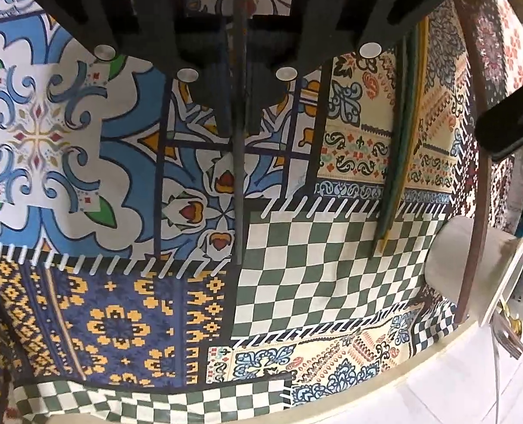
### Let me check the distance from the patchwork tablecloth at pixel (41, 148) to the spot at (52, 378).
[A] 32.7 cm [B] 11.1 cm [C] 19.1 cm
C

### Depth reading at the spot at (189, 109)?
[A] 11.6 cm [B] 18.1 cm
A

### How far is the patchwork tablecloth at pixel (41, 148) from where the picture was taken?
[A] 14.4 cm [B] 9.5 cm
B

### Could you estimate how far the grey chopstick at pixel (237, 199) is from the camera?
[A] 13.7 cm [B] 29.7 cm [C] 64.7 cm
A

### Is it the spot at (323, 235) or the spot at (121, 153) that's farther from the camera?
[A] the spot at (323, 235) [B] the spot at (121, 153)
A

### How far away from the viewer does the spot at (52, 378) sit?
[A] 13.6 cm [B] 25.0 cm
A

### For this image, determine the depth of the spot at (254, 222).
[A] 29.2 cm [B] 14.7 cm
B

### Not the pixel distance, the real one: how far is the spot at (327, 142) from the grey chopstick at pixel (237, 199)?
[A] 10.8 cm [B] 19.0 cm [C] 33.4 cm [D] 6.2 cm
D

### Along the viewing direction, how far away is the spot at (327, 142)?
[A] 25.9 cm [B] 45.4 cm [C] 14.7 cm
C

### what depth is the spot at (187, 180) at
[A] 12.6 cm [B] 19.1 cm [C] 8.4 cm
A

